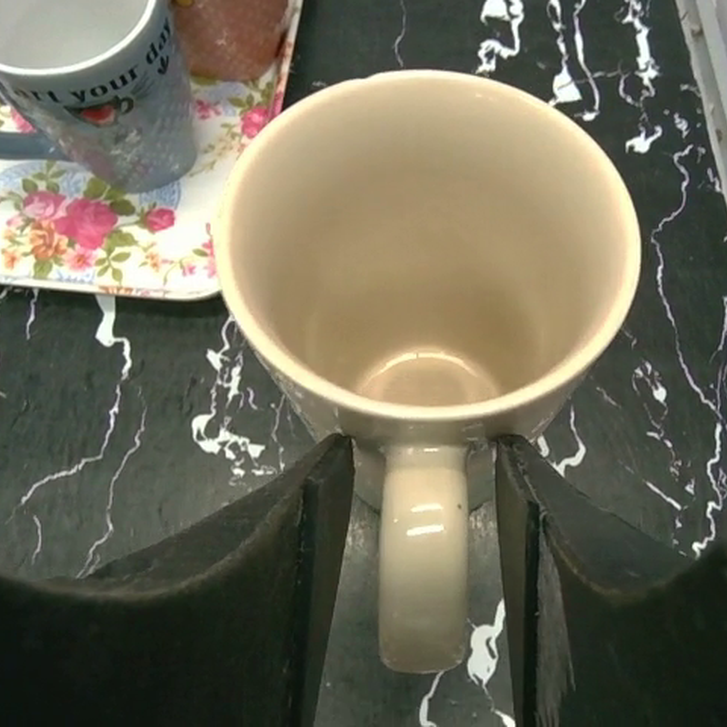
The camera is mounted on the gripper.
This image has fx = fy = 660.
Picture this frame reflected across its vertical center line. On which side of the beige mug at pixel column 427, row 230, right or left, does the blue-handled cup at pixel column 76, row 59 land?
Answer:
right
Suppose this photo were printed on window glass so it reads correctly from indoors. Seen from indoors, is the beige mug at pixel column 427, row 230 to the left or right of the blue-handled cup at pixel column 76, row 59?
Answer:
right
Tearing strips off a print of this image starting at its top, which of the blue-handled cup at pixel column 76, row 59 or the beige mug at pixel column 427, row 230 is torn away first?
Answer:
the blue-handled cup
